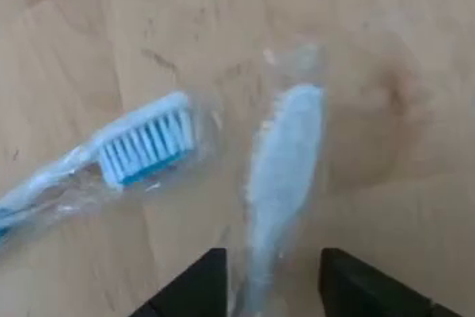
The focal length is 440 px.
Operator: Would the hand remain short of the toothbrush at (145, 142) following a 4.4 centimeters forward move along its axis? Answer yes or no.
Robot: No.
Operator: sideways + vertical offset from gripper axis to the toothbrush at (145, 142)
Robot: Left 3.5 centimeters, then up 2.5 centimeters.
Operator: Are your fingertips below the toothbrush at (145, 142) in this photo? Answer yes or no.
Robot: Yes.
